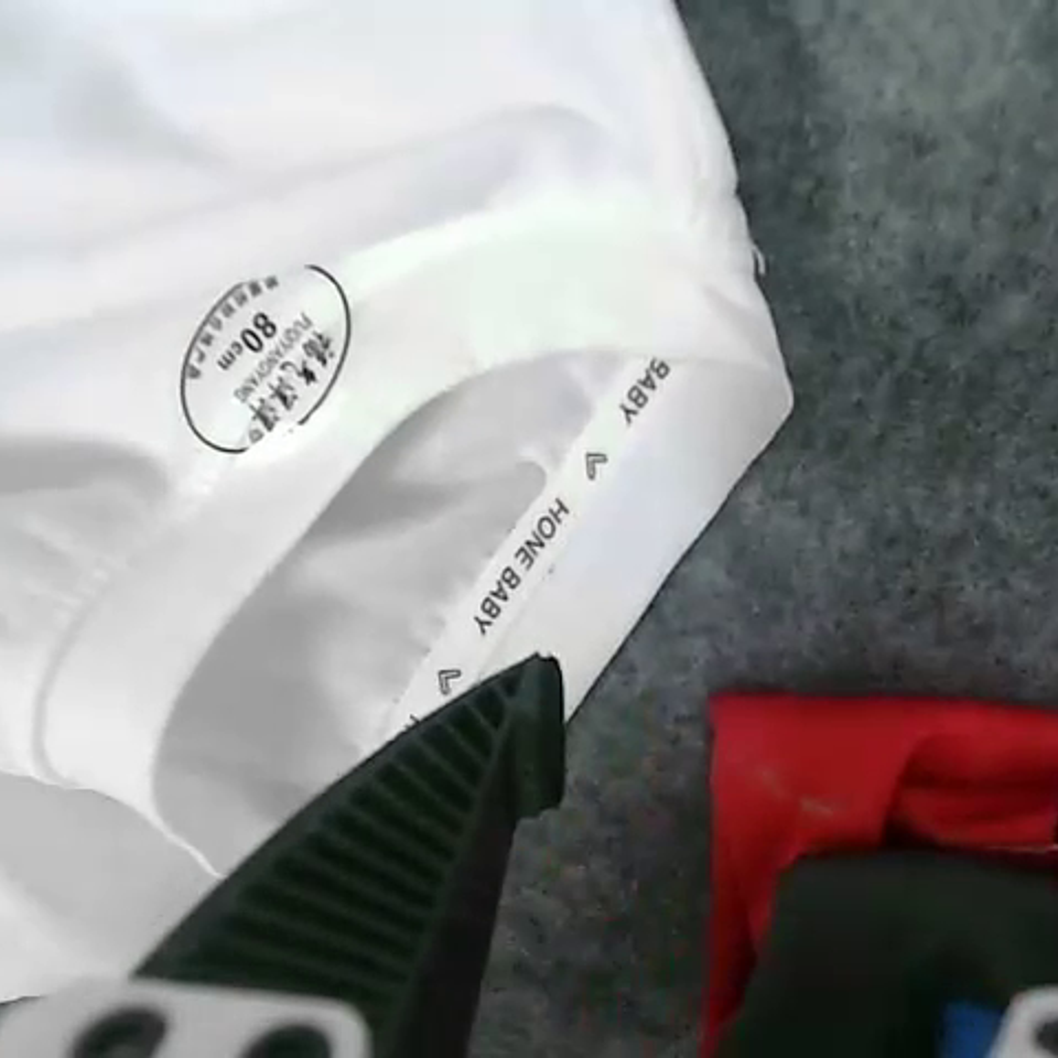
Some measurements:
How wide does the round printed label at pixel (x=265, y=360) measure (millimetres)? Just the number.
32
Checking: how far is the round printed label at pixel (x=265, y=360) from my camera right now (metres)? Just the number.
0.164
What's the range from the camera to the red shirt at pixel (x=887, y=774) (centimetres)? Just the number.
17.5
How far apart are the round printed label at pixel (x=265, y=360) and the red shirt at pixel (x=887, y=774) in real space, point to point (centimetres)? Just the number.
12.7
